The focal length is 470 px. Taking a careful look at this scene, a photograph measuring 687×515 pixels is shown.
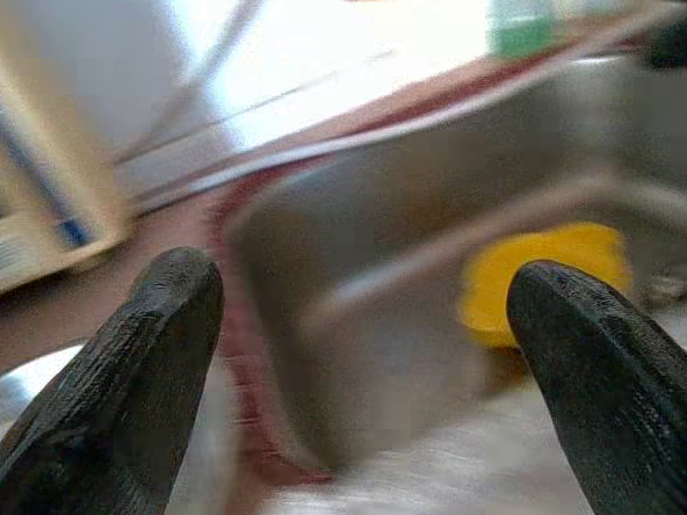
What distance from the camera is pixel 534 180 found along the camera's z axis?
1.571 feet

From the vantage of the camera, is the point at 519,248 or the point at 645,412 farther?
the point at 519,248

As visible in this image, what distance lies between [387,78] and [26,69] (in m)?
0.320

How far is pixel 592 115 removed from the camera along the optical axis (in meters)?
0.446

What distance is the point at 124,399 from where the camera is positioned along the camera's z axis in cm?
6.0

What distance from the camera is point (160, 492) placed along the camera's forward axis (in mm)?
69

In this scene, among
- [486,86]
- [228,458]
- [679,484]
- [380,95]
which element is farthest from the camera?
[380,95]

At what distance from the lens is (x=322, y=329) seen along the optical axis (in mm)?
420

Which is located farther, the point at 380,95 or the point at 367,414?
the point at 380,95

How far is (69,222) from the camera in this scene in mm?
293

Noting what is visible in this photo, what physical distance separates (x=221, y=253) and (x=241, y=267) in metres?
0.021

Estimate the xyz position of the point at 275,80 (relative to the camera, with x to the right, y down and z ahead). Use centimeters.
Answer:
(-6.5, -17.0, 45.3)

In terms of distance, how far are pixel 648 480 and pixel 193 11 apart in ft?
1.495

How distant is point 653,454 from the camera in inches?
2.41

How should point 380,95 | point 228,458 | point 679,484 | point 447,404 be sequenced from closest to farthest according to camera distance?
point 679,484
point 228,458
point 447,404
point 380,95

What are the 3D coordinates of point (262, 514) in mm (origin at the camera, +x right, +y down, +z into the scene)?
(-25, 80, 144)

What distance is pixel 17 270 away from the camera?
293 millimetres

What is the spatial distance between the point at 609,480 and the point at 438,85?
1.472 feet

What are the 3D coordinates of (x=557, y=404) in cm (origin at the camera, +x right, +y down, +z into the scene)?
(3.8, 2.6, 8.4)

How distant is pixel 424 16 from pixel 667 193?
0.285m

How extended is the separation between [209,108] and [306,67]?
0.102 metres

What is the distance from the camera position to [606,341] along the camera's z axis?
7.1 cm

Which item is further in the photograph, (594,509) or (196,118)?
(196,118)
